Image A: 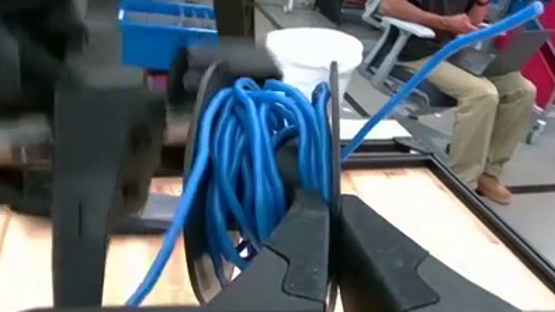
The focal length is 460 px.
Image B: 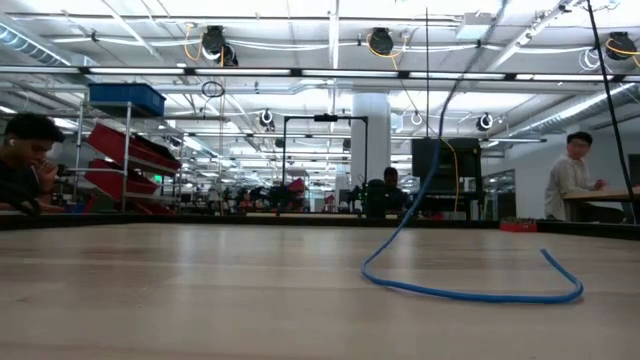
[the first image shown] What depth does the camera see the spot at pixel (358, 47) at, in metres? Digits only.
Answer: 1.96
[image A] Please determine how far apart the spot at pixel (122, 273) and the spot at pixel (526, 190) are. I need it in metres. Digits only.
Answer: 2.47
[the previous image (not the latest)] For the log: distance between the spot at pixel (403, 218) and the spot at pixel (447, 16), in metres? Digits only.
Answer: 1.64
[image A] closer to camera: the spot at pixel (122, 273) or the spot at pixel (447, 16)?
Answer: spot at pixel (122, 273)
